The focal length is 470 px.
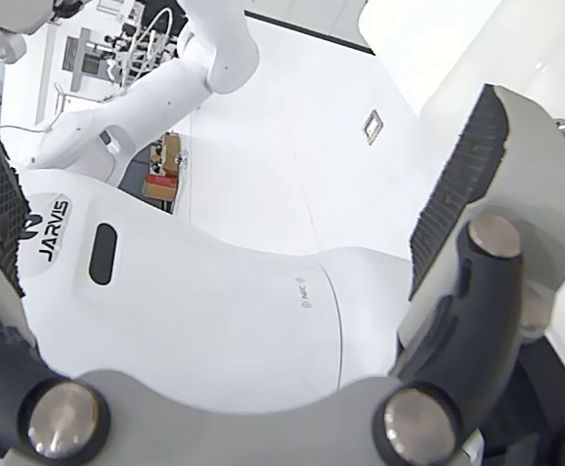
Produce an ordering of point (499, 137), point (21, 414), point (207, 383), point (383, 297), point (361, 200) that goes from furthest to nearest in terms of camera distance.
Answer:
point (361, 200)
point (383, 297)
point (207, 383)
point (499, 137)
point (21, 414)

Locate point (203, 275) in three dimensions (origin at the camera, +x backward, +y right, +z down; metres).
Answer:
(-0.511, -0.088, 0.044)

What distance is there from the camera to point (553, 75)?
1.613ft

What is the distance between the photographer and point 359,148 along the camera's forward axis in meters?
2.362

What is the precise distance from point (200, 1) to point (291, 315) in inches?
14.11

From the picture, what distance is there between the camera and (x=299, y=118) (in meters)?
3.055

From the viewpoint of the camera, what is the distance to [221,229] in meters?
4.236

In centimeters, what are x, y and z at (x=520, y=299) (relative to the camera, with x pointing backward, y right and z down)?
(-7.5, 3.4, 1.0)

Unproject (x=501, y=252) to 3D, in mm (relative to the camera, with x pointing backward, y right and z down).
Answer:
(-76, 33, 3)

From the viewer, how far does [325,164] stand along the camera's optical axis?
2668 mm

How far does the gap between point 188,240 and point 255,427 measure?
0.479 meters

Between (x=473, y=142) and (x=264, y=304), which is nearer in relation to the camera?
(x=473, y=142)

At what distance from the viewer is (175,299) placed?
476 millimetres

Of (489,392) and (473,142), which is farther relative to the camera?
(473,142)

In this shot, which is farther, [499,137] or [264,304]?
[264,304]

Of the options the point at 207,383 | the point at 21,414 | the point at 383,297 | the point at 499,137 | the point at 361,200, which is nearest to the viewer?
the point at 21,414

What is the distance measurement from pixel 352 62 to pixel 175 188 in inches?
147.88

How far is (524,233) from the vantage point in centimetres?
8.3

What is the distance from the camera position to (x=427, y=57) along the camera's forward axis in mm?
703

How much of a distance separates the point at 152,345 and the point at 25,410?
38.9 centimetres

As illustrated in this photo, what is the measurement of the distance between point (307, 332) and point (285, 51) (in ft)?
10.669

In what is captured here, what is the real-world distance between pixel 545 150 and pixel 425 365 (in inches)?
1.71

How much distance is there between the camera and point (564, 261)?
0.084 meters
